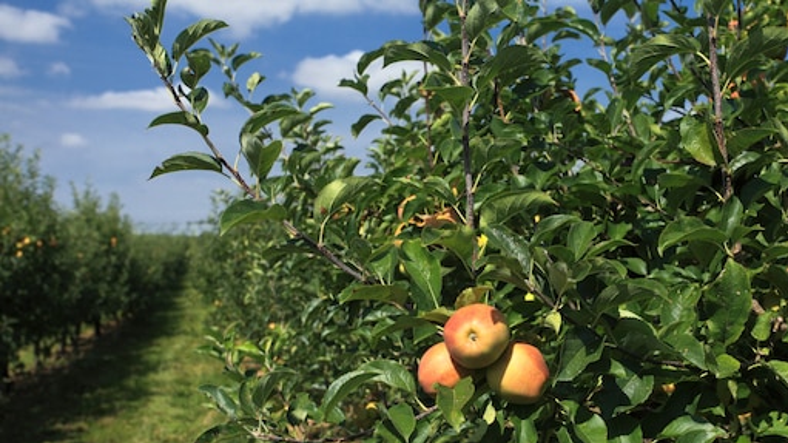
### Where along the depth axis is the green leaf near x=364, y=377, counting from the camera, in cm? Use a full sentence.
The range from the camera to the green leaf near x=364, y=377 is 106.6 centimetres.

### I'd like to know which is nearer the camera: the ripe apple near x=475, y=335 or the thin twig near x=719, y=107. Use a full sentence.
Out of the ripe apple near x=475, y=335 and the thin twig near x=719, y=107, closest to the camera is the ripe apple.

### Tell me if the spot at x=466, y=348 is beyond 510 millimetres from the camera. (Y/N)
Y.

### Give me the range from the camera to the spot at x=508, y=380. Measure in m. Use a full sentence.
The camera is separated from the spot at x=508, y=380 by 1.011 metres.

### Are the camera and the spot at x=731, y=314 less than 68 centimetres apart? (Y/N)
N.

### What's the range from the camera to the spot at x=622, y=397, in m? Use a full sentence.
The spot at x=622, y=397 appears at a camera distance of 1.034 metres.

